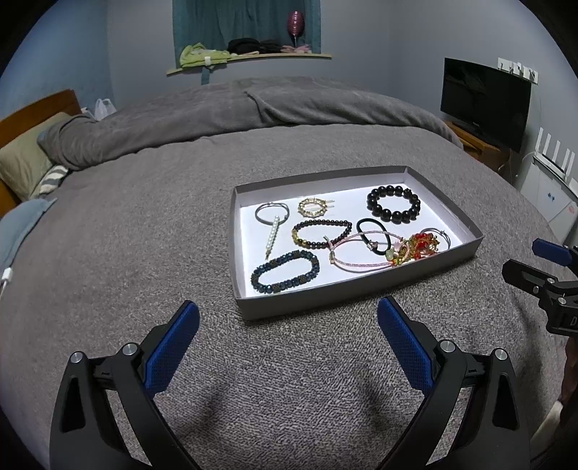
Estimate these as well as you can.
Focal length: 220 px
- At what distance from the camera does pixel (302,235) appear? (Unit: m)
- roughly 0.27m
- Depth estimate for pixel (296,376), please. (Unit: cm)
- roughly 15cm
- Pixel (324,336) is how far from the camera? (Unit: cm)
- roughly 17cm
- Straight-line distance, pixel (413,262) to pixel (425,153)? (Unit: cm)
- roughly 45cm
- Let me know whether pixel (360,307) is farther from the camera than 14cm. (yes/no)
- yes
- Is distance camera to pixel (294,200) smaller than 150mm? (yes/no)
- no
